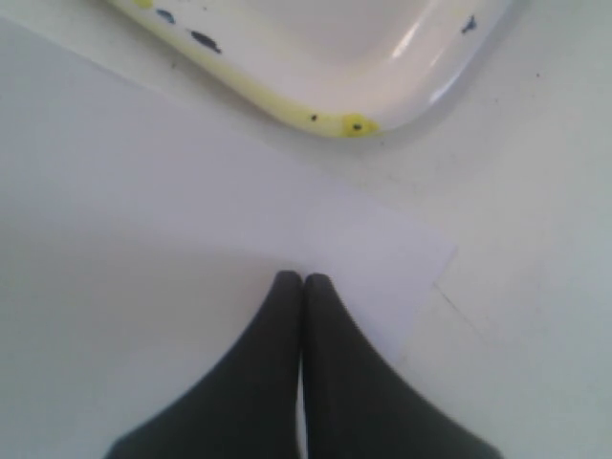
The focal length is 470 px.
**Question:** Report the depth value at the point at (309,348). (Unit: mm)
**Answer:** 93 mm.

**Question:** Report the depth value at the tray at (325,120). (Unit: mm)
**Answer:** 121 mm.

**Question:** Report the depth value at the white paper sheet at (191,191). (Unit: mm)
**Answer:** 131 mm.

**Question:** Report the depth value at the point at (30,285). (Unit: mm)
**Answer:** 130 mm.

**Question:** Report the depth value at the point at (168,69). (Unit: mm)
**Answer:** 129 mm.

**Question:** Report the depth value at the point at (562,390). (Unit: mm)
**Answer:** 138 mm.

